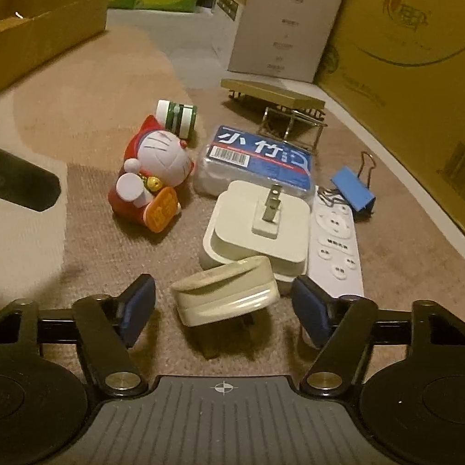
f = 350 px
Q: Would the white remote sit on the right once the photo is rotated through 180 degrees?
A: no
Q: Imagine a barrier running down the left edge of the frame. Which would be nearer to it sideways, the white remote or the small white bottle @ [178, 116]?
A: the small white bottle
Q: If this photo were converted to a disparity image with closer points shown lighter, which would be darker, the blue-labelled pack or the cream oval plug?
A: the blue-labelled pack
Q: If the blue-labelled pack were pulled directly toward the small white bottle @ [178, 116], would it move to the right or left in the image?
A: left
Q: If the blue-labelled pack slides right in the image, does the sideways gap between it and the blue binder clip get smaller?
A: yes
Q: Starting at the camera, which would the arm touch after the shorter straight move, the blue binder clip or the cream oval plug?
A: the cream oval plug
